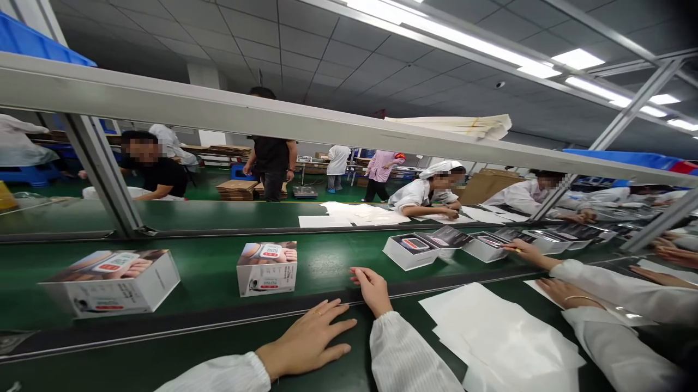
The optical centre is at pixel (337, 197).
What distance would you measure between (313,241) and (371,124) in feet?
1.94

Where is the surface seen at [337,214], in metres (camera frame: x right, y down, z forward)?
(0.001, 0.122, 0.920)

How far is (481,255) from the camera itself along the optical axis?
66.7cm

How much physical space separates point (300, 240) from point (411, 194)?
2.627ft

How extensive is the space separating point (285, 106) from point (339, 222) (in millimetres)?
681

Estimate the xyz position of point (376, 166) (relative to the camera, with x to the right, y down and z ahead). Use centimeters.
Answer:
(68.4, -71.8, 302.2)

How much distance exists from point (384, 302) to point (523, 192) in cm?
196.7

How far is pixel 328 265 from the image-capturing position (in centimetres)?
53.6

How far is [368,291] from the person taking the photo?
0.38 metres

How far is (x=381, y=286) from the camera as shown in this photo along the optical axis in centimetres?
39.6

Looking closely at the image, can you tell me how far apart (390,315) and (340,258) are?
26.5cm

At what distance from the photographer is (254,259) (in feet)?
1.21

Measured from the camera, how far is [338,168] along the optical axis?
3.40 m

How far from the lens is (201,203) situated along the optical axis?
1.77m

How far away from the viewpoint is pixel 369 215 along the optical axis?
943mm

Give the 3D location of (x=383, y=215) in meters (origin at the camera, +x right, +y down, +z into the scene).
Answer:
(0.261, 0.138, 0.974)

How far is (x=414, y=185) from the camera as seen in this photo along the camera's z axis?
116.3cm
